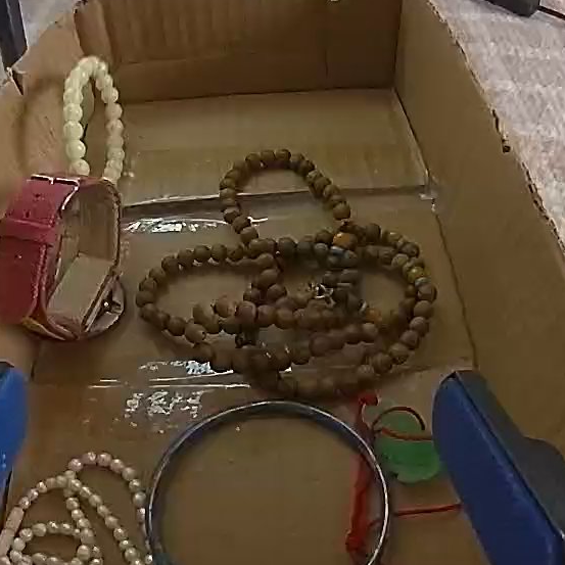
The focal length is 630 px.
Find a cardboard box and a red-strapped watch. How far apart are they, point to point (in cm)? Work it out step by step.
Cardboard box: at (351, 74), depth ≈ 30.5 cm
Red-strapped watch: at (56, 263), depth ≈ 19.6 cm
Gap across the image ≈ 14.3 cm
Depth gap = 30.5 − 19.6 = 10.9 cm
Distance = √(gap across the image² + depth gap²) = √(14.3² + 10.9²) = 18.0 cm
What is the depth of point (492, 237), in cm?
19.3
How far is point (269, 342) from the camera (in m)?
0.208
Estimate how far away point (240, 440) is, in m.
0.185
